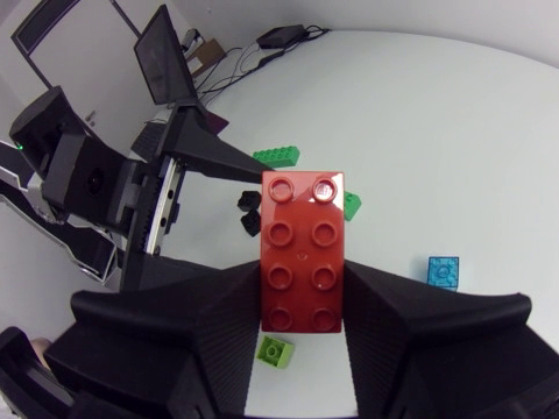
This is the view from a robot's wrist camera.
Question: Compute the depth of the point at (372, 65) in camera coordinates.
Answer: 53.6 cm.

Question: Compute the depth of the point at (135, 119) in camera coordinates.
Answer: 236.5 cm.

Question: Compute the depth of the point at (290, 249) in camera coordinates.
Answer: 9.7 cm.

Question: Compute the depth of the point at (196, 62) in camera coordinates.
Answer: 192.9 cm.

